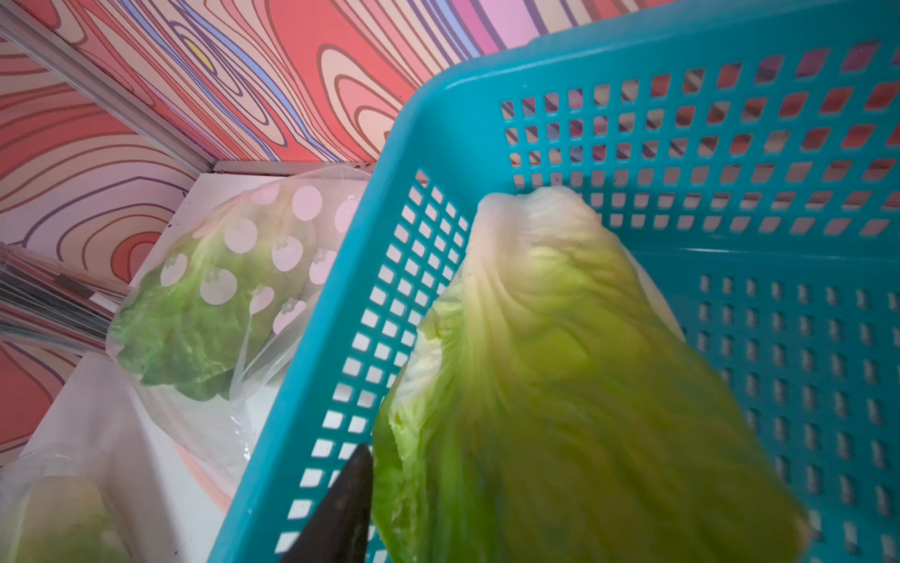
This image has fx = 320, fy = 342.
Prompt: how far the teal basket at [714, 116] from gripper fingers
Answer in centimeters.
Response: 16.8 cm.

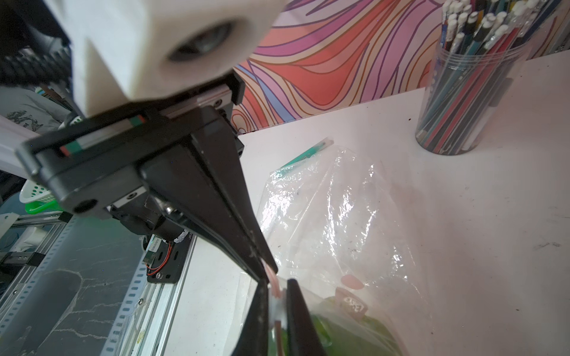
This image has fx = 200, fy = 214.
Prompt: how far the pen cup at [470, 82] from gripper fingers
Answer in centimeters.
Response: 31.3 cm.

